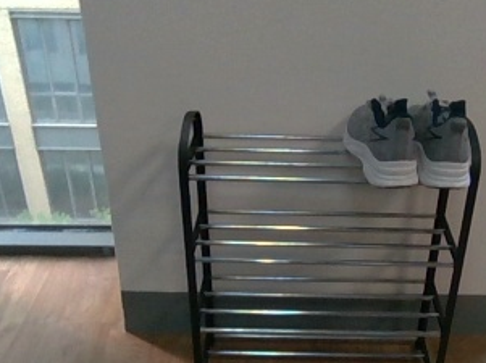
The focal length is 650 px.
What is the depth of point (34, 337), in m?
1.352
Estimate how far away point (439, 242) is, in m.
1.279
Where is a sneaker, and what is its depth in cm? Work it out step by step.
Pixel: (378, 133)
Edge pixels: (377, 99), (382, 186)
Span in the image = sqrt((382 - 377)^2 + (186 - 99)^2) = 87 px
True span: about 14.8 cm
Distance from the camera = focal length * true span / span in the image = 650 * 14.8 / 87 = 110.6 cm
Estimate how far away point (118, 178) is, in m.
1.230
